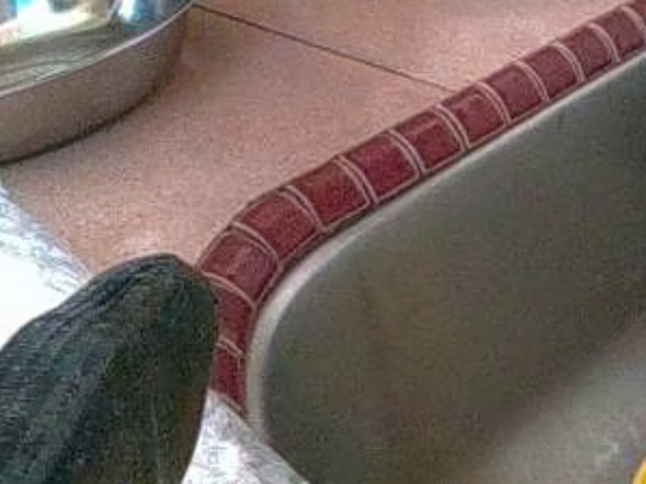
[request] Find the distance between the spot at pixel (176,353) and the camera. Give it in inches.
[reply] 3.6 inches
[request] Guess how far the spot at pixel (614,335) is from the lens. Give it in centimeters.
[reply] 34.8 centimeters
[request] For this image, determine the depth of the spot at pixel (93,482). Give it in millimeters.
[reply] 69 millimeters
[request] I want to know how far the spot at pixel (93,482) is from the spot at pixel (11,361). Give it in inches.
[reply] 0.5 inches
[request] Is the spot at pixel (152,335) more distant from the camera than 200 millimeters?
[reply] nope
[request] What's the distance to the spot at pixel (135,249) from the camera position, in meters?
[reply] 0.243 meters
